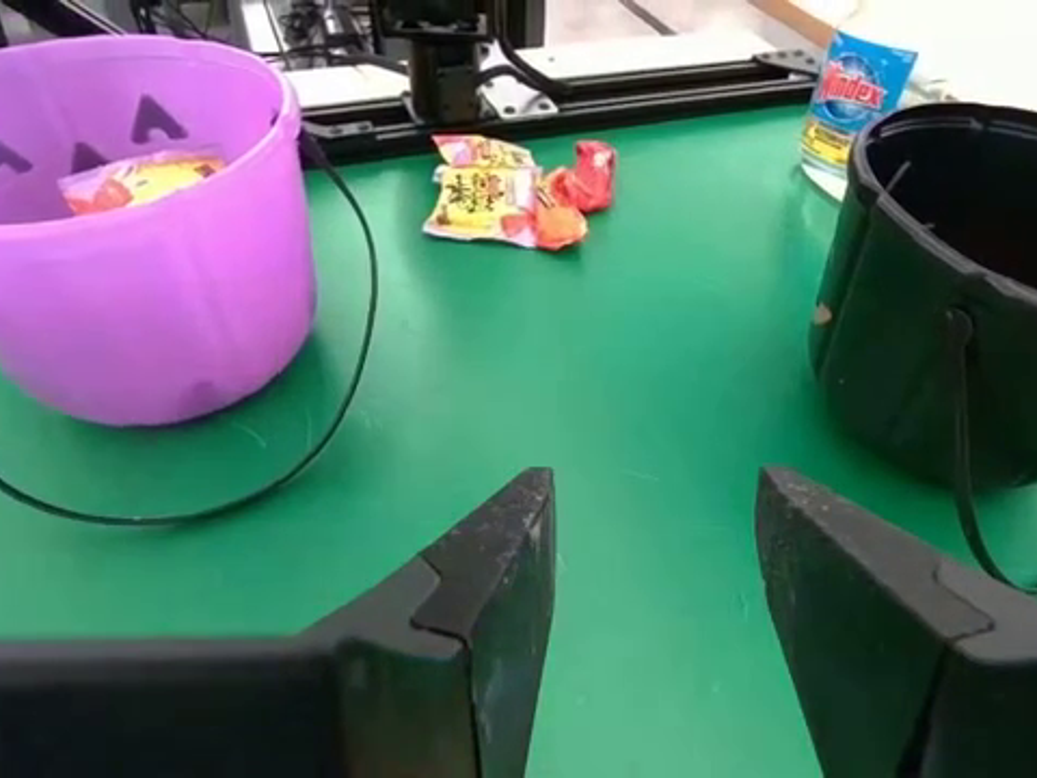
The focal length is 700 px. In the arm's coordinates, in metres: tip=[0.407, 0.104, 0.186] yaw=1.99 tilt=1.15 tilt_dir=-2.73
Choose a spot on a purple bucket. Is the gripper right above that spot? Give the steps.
Purple bucket: pixel (104, 227)
Going straight down, the gripper lands: below the image
Error right in the image ≈ -0.180 m
Error up in the image ≈ 0.149 m
Image right, in the arm's axes = (cos(yaw), sin(yaw)) = (cos(1.99), sin(1.99)) = (-0.407, 0.913)
Image up, in the arm's axes = (-sin(yaw), cos(yaw)) = (-0.913, -0.407)
Move = error right × image right + error up × image up = -0.180 × (-0.407, 0.913) + 0.149 × (-0.913, -0.407) = (-0.063, -0.225) m
New position = tip + move = (0.407, 0.104) + (-0.063, -0.225) = (0.344, -0.121) m
Distance to move = √((-0.063)² + (-0.225)²) = 0.234 m
Lined up (within 0.02 m)? 0.234 ≥ 0.02, so no
